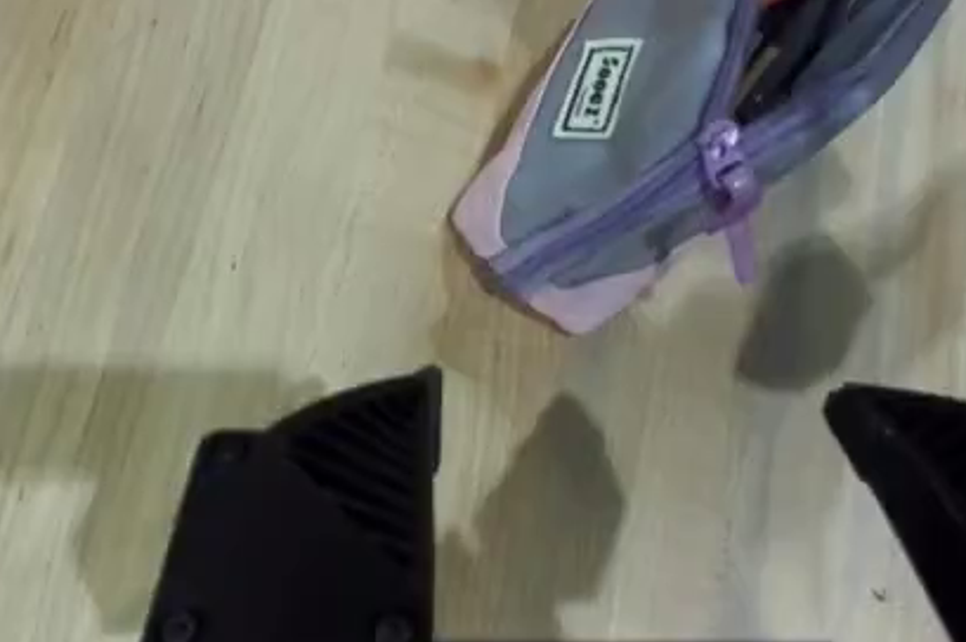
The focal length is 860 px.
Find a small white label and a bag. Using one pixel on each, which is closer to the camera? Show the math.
Small white label: at (589, 112), depth ≈ 28.9 cm
Bag: at (700, 90), depth ≈ 26.3 cm
Comparison: 26.3 < 28.9
Answer: bag
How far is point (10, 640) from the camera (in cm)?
25.2
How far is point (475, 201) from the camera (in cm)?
31.0
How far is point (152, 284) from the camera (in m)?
0.28
